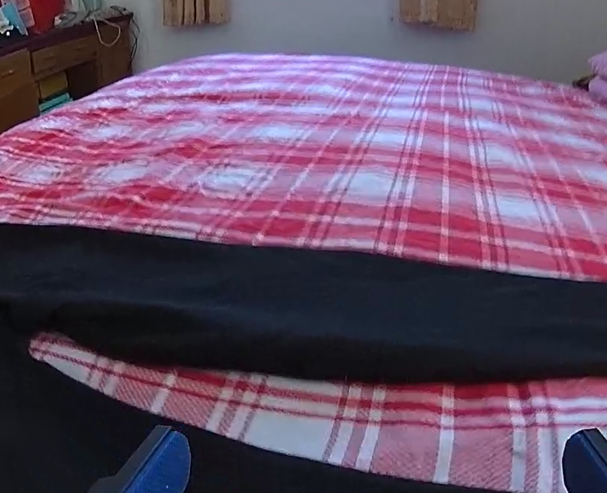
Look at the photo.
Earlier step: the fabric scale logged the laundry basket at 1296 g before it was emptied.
The red plaid bed located at <444, 159> from point <191, 49>, distance? Use a full sentence.
The distance from the red plaid bed located at <444, 159> to point <191, 49> is 2.28 metres.
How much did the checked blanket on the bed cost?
I can't tell the blanket's price from the photo.
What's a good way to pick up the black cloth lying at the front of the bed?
Pinch a loose fold of the fabric and lift it slowly so it doesn't drag the blanket along.
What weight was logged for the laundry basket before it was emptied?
The laundry basket was logged at 1296 g.
Identify the one closer to the camera: the red plaid bed located at <444, 159> or point <591, 52>. Use a full sentence.
Looking at the red plaid bed located at <444, 159> and point <591, 52>, what sits nearer the lens is the red plaid bed located at <444, 159>.
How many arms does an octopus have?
Eight arms.
What's the distance from my viewpoint to point <221, 137>? Use a full sentence.
In this image, the depth of point <221, 137> is roughly 0.67 metres.
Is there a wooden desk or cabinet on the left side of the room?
Yes, there is.
